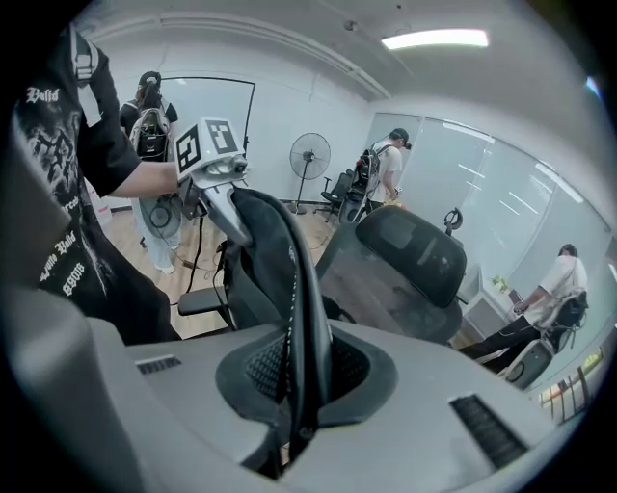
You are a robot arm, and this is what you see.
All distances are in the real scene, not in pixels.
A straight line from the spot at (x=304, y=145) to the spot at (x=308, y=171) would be 464 mm long.
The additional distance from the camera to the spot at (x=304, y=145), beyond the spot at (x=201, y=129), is 2094 mm.
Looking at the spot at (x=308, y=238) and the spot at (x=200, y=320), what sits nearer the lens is the spot at (x=200, y=320).
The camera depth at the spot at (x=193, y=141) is 131 mm.
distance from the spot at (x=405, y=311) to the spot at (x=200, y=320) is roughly 1407 mm
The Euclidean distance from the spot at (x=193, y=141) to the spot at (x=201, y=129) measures 18 mm.
